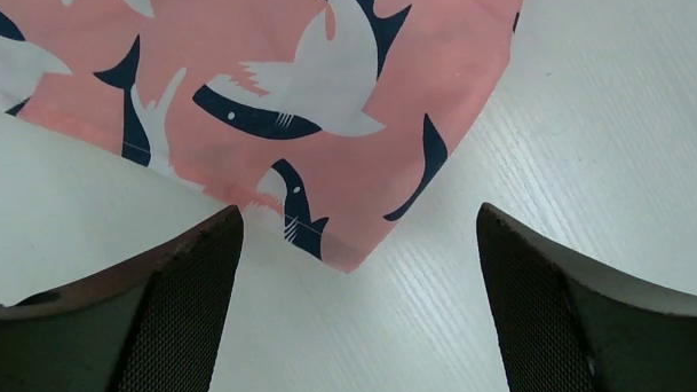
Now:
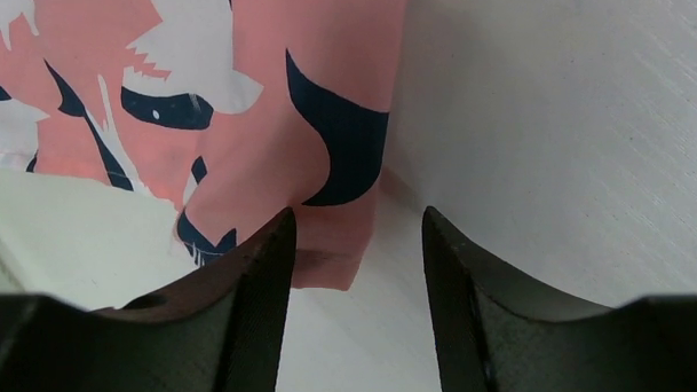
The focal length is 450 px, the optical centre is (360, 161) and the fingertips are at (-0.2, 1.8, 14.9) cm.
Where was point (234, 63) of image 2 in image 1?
[363, 107]
